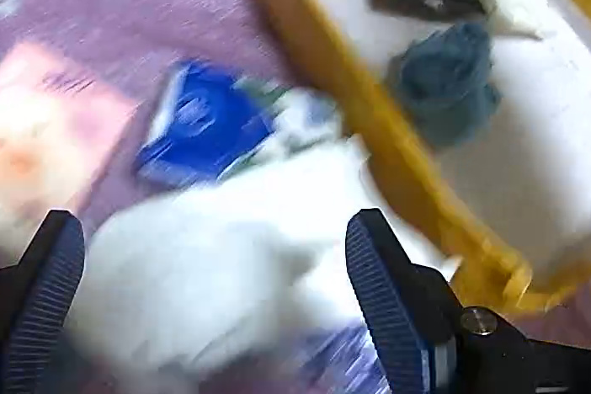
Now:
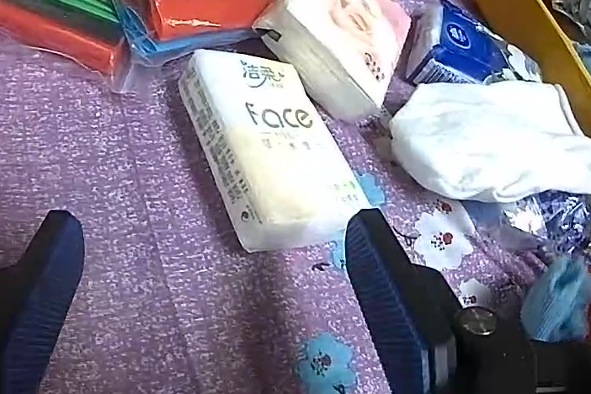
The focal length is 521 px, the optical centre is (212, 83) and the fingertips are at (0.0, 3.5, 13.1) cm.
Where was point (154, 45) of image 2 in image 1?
out of view
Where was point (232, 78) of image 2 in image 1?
out of view
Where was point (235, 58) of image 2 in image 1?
out of view
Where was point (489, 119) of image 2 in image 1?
[191, 249]
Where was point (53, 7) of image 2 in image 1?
out of view
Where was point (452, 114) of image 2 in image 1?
[135, 259]
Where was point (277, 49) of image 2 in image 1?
out of view
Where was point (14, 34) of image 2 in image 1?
out of view
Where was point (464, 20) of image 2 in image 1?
[214, 80]
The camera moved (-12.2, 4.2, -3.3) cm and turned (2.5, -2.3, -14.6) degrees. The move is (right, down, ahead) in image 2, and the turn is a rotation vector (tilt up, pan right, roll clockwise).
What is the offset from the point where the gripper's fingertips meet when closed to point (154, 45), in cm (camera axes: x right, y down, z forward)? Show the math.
In image 1: out of view, so can't triangulate
Estimated depth ≈ 17.0 cm
Right of the camera = (x − centre x) × depth ÷ focal length = (154 − 212) × 17.0 ÷ 521 = -1.9 cm
Down from the camera = (y − centre y) × depth ÷ focal length = (45 − 83) × 17.0 ÷ 521 = -1.2 cm
Offset = (right, down, depth) − fingertips = (-1.9, -1.2, 17.0) − (0.0, 3.5, 13.1) = (-1.9, -4.7, 3.9) cm
If I closed now, would that point be between the fingertips? no
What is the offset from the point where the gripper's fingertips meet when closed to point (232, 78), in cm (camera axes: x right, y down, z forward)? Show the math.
In image 1: out of view, so can't triangulate
Estimated depth ≈ 16.3 cm
Right of the camera = (x − centre x) × depth ÷ focal length = (232 − 212) × 16.3 ÷ 521 = 0.6 cm
Down from the camera = (y − centre y) × depth ÷ focal length = (78 − 83) × 16.3 ÷ 521 = -0.2 cm
Offset = (right, down, depth) − fingertips = (0.6, -0.2, 16.3) − (0.0, 3.5, 13.1) = (0.6, -3.7, 3.2) cm
If I closed now, would that point be between the fingertips? no
